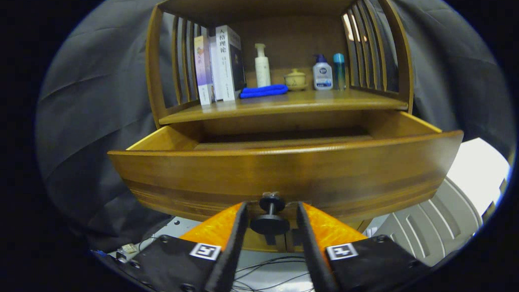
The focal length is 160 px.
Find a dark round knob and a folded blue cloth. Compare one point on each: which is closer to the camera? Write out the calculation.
Dark round knob: at (270, 224), depth: about 12.9 cm
Folded blue cloth: at (265, 91), depth: about 43.4 cm
Comparison: 12.9 < 43.4
Answer: dark round knob
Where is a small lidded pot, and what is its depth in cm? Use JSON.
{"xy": [296, 79], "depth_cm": 47.9}
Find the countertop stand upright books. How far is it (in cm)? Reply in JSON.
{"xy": [217, 66], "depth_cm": 39.9}
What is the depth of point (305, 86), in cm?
49.4
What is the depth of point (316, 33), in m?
0.480
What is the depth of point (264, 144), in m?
0.400
